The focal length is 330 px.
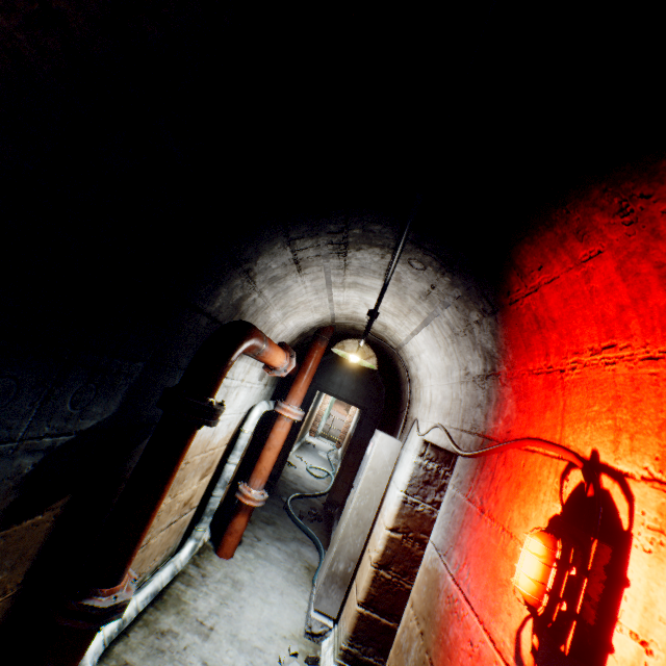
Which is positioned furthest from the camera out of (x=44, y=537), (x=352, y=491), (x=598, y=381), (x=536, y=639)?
(x=352, y=491)

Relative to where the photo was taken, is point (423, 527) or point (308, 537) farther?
point (308, 537)

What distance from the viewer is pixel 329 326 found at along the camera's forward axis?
425 centimetres

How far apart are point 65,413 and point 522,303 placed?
1847mm

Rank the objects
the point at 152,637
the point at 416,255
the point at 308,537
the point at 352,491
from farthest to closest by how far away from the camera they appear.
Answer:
1. the point at 308,537
2. the point at 352,491
3. the point at 152,637
4. the point at 416,255

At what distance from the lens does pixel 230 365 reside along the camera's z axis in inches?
78.9

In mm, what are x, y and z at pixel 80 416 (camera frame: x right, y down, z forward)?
(-984, 327, 1299)

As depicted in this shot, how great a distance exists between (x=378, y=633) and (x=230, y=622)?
1281mm

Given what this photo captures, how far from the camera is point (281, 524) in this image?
5.22 metres

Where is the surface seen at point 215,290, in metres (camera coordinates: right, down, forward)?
(-0.64, -0.23, 1.82)

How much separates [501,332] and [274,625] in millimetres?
3375

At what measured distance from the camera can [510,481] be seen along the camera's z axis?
142 centimetres

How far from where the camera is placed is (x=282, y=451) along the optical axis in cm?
711

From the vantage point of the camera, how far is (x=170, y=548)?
302 centimetres

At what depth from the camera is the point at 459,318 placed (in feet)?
6.78

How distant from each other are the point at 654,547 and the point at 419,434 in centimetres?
230

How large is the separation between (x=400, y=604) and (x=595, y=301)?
3.05m

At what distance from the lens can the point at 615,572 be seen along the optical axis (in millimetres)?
831

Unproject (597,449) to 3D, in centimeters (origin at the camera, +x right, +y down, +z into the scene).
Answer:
(80, 35, 101)

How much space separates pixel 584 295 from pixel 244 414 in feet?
10.5

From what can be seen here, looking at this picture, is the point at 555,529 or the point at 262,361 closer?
the point at 555,529

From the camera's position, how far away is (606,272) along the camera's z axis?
980mm

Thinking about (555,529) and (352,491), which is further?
(352,491)
